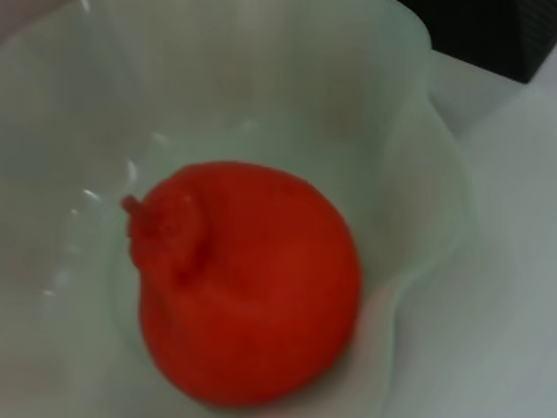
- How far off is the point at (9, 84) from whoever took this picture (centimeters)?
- about 36.0 cm
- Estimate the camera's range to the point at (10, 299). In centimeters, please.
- about 34.7 cm
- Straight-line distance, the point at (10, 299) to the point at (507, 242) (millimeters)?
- about 188 mm
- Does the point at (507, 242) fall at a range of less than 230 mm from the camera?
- no
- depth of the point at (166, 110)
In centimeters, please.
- about 38.0 cm
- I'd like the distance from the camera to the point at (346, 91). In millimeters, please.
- about 338 mm
